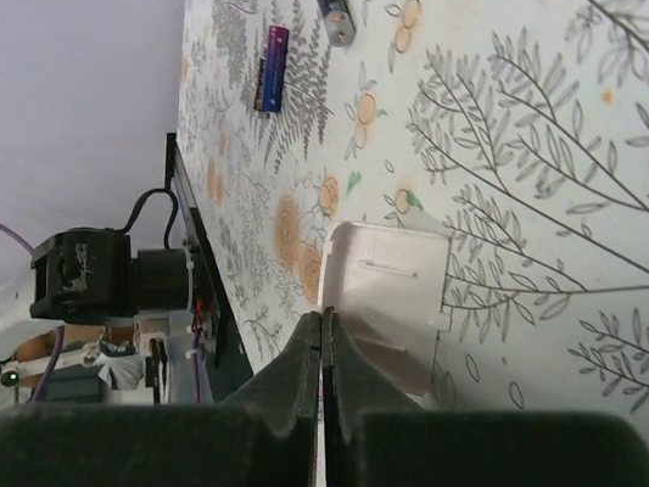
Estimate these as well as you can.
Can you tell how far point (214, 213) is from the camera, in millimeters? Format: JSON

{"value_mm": 432}

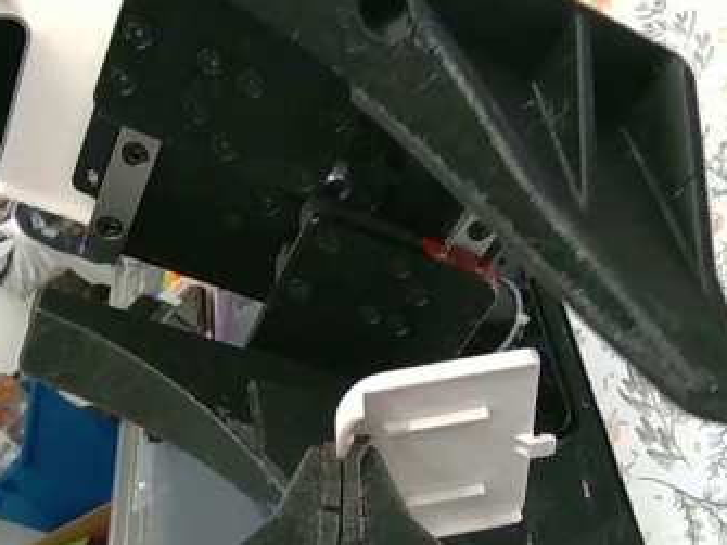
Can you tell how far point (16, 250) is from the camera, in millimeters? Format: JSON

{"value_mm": 1387}

